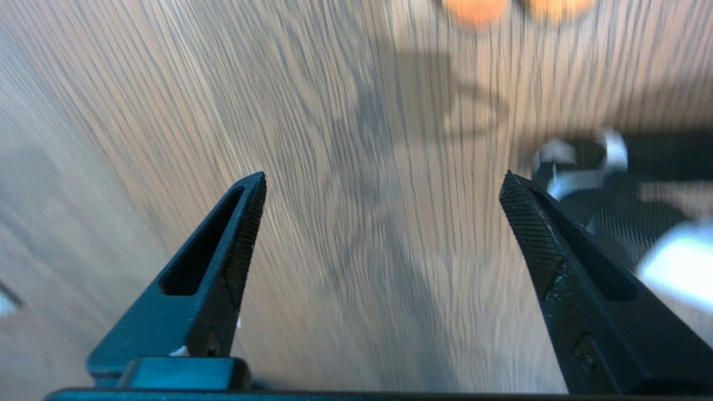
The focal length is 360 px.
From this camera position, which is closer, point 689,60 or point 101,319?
point 689,60

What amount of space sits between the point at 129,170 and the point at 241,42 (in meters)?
0.17

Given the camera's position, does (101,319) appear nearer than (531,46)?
No

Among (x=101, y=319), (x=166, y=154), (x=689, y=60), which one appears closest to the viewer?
(x=689, y=60)

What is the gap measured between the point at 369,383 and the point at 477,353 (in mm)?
150

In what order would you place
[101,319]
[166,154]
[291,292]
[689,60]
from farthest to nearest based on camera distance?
[101,319] → [291,292] → [166,154] → [689,60]

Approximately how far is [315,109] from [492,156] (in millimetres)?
129

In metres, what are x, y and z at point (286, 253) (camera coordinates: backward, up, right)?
(-0.339, -0.051, -0.066)

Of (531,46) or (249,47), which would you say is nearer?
(531,46)

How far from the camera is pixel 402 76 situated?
0.756 ft

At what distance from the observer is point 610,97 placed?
218 mm

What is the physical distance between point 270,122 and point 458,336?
28.2cm

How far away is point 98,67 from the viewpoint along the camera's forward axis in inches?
10.19

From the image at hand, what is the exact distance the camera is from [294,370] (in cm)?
46.3

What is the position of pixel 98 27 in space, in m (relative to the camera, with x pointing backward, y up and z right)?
(-0.242, 0.118, -0.175)

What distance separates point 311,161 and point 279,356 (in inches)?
11.50

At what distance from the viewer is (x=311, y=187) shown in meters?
0.29

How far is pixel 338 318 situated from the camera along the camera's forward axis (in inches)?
15.11

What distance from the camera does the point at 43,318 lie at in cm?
49.4

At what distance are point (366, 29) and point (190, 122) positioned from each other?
0.497 feet

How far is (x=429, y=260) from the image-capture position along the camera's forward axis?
316 millimetres

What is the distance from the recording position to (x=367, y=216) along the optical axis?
0.30m

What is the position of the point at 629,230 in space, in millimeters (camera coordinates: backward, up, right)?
(-157, -14, 122)
